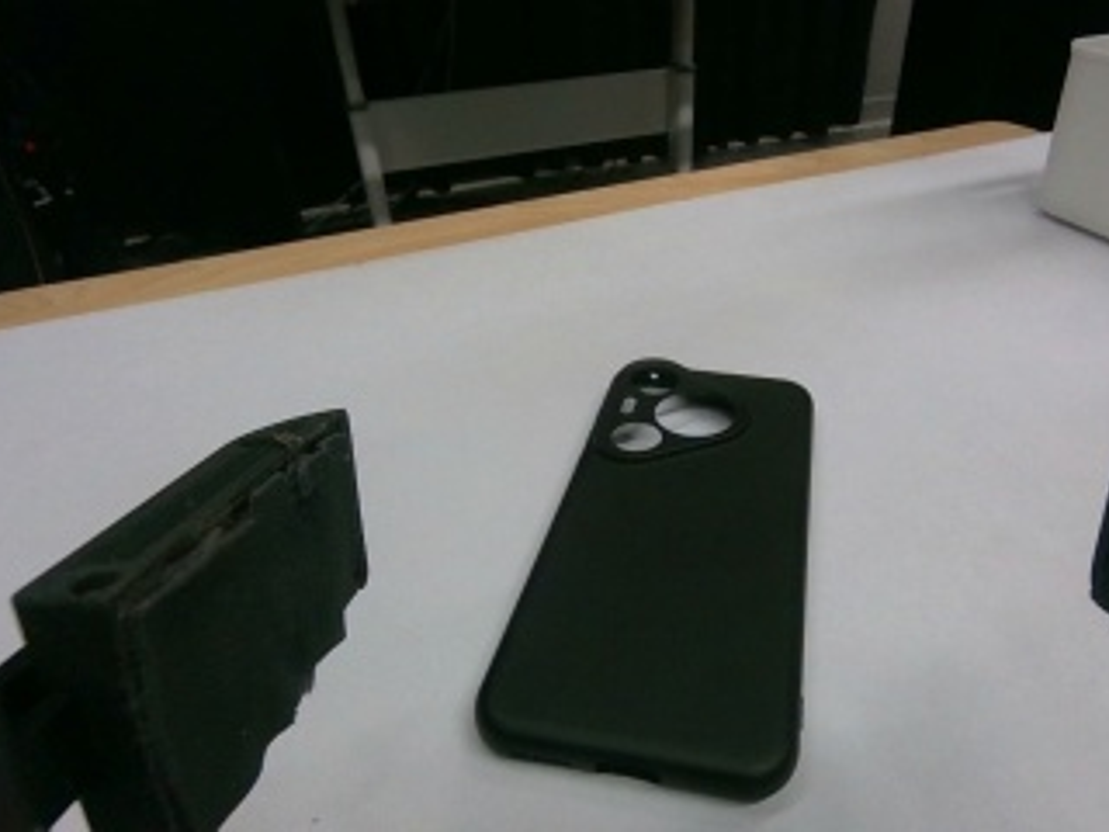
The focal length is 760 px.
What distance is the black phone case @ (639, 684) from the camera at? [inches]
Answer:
7 in.
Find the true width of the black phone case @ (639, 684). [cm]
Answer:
7 cm.
